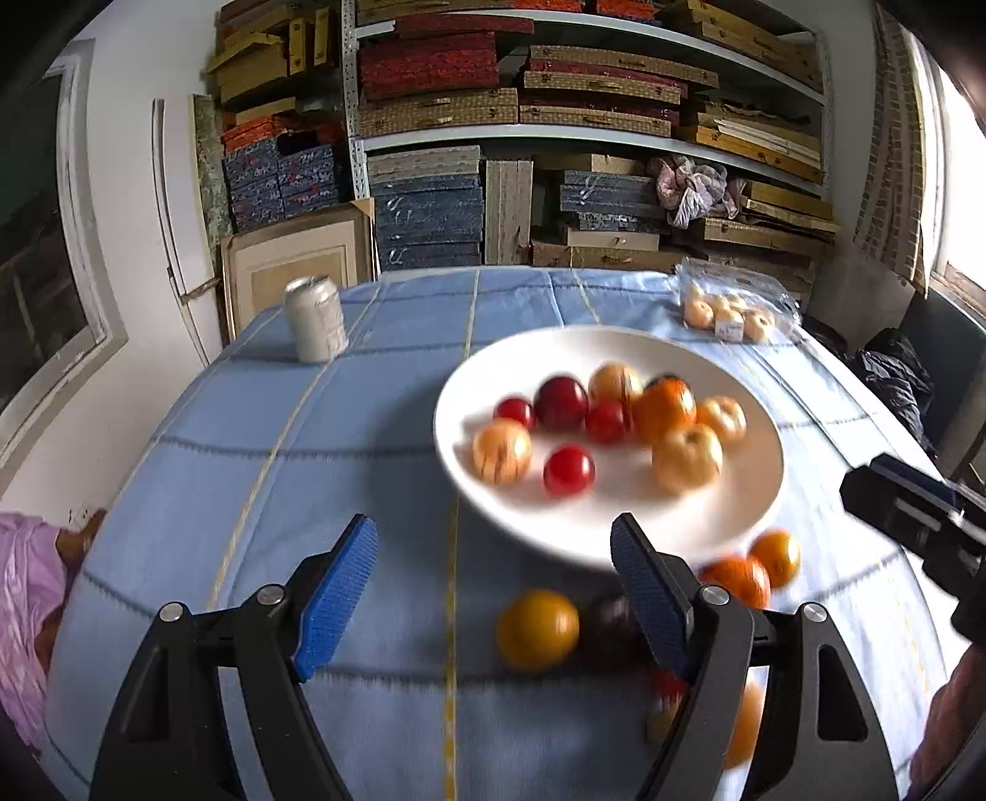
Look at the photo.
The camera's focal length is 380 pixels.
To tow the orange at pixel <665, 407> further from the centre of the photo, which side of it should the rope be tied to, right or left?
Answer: right
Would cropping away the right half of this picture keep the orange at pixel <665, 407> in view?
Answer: no
